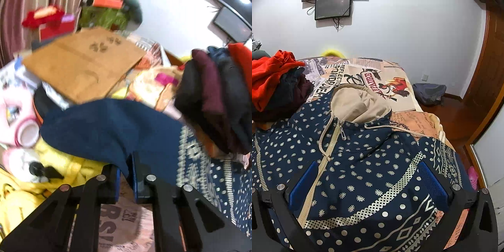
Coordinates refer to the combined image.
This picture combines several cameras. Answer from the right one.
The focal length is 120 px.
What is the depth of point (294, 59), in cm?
30.3
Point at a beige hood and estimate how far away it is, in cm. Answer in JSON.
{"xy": [357, 103], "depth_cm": 31.1}
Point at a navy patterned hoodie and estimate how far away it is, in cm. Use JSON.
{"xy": [363, 168], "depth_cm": 21.6}
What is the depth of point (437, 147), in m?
0.24
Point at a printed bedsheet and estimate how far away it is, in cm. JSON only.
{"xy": [371, 78], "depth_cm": 58.2}
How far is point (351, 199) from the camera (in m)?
0.15
